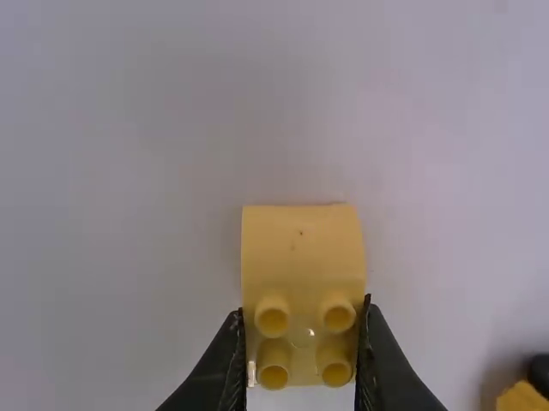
The range from the camera to the yellow block at <302, 248> is 83 mm.
From the viewpoint of this photo, the surface at <318, 308> is 81 mm away.
The surface at <180, 92> is at a depth of 92 mm.
